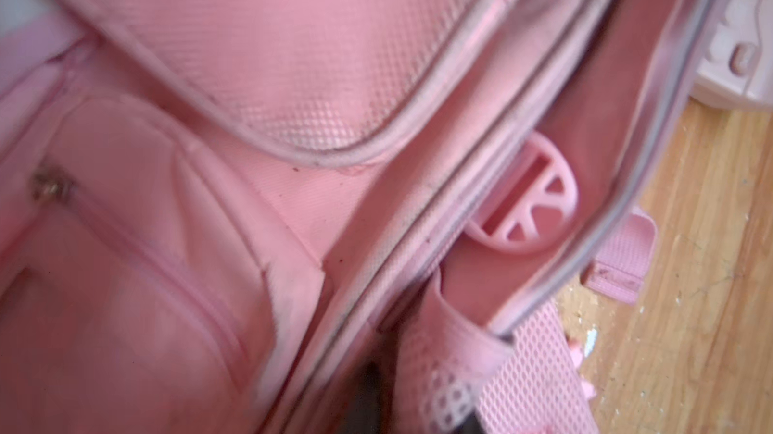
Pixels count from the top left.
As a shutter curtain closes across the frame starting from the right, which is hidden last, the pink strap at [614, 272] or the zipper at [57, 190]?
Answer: The zipper.
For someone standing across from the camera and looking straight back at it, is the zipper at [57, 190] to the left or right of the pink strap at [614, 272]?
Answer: Right.
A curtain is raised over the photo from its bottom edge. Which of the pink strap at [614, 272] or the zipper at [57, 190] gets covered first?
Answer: The pink strap.
